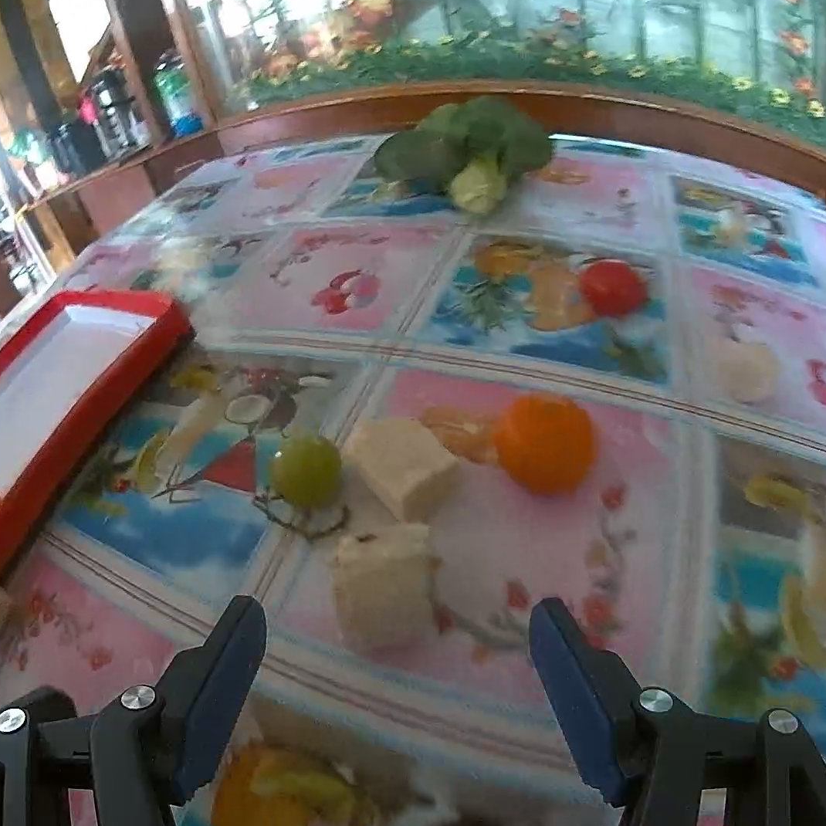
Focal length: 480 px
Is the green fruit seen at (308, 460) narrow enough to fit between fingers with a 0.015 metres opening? Nope.
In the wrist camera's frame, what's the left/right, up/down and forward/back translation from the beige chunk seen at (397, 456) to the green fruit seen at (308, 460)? 0.031 metres to the left; 0.001 metres down; 0.013 metres forward.
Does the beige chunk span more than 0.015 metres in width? Yep.
